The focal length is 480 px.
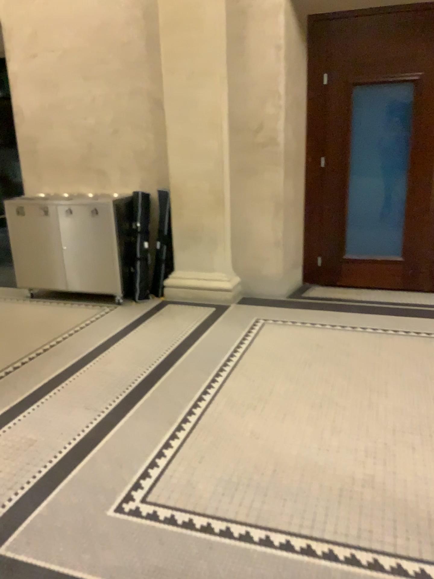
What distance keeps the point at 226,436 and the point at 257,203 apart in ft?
8.48

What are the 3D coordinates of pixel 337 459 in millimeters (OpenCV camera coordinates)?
(576, 838, 2309)

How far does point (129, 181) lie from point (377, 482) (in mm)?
3799

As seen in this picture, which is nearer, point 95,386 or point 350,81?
point 95,386

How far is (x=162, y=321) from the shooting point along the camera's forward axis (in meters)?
4.22

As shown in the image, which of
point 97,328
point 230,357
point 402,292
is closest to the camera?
point 230,357

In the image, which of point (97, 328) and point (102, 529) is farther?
point (97, 328)

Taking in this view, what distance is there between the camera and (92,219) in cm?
461

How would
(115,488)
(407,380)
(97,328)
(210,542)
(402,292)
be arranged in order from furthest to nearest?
(402,292), (97,328), (407,380), (115,488), (210,542)

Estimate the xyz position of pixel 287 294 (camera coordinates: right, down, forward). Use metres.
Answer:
(0.70, 0.11, 4.80)

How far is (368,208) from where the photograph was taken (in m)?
4.74

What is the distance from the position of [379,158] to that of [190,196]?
72.7 inches

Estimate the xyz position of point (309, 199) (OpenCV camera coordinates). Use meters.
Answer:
(0.95, -0.85, 4.91)

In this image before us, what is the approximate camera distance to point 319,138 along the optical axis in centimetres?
472

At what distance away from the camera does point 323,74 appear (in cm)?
458

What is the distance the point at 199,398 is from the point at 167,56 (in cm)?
303

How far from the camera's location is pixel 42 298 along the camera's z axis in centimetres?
494

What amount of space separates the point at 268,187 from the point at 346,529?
3.21 m

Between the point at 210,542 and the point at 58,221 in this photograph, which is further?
the point at 58,221

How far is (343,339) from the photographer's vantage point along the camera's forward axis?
371 cm

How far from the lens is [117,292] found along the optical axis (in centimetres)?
477

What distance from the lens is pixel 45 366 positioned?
341cm

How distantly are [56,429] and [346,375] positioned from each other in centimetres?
179
